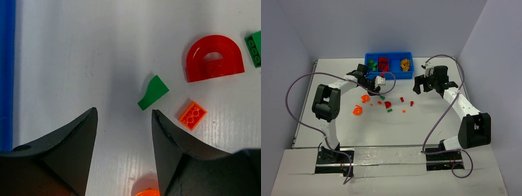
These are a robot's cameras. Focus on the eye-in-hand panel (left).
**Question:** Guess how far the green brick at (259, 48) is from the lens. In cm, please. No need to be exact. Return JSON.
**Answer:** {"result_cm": 17}

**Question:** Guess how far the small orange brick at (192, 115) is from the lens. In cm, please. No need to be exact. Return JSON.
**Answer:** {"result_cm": 19}

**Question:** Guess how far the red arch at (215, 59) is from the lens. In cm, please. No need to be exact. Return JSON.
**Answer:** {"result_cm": 18}

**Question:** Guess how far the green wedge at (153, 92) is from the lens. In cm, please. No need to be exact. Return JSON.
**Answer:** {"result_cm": 18}

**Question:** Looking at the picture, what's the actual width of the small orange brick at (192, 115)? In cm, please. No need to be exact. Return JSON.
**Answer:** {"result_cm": 2}

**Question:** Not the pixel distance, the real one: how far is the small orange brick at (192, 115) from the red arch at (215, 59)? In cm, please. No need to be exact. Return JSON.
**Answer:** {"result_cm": 6}

